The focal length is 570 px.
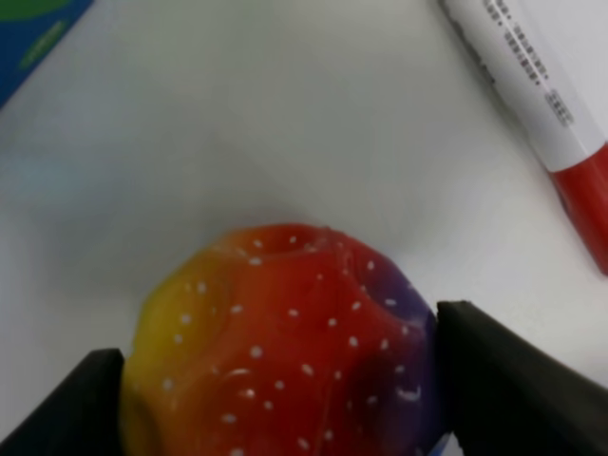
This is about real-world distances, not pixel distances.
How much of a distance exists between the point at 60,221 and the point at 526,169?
0.122 metres

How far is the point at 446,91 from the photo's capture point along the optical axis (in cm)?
14.9

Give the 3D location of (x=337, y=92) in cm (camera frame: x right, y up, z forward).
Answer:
(0.9, 3.6, 14.8)

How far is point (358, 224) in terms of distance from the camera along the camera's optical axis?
151 mm

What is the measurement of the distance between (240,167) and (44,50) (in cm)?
5.4

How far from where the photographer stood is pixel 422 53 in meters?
0.147

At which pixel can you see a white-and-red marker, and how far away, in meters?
(532,105), 0.141 meters

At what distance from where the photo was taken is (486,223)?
153mm

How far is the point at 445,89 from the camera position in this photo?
149 millimetres

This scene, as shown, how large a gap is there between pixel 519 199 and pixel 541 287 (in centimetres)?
2.5

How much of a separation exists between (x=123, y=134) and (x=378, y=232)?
0.070m

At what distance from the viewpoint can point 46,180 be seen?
0.147 meters

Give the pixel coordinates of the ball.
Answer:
(286,332)

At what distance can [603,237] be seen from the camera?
0.477 ft

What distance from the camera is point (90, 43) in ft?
0.471

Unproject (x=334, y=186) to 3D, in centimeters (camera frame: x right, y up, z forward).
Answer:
(0.9, 1.2, 14.9)
